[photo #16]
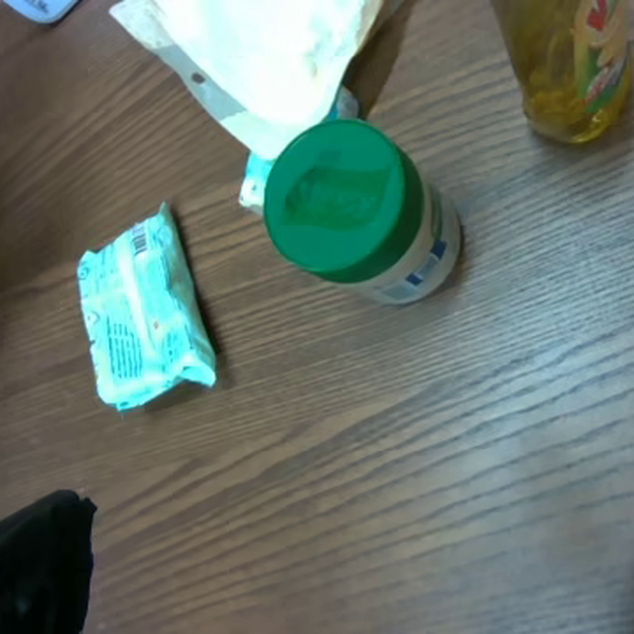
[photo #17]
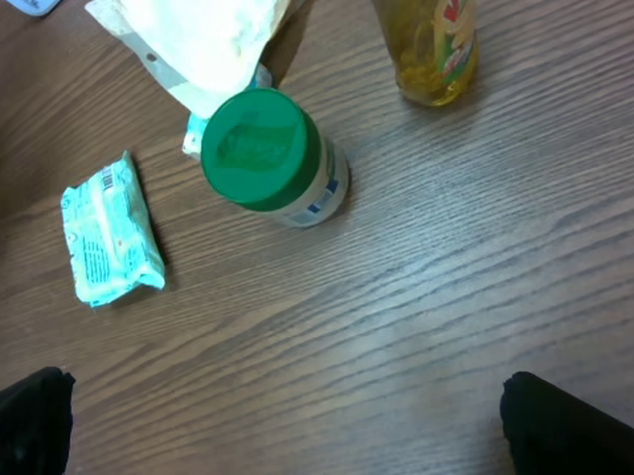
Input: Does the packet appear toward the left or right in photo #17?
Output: Left
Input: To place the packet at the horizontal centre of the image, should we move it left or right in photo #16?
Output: Right
